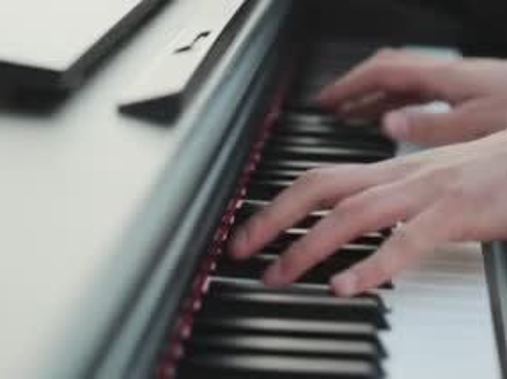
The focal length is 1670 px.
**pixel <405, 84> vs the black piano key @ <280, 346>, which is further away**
I think pixel <405, 84>.

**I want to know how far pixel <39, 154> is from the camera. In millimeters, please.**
About 779mm.

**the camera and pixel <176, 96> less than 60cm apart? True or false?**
False

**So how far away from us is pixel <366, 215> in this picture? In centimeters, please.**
It's 83cm away.

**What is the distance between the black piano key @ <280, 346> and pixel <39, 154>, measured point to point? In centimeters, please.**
It's about 14cm.

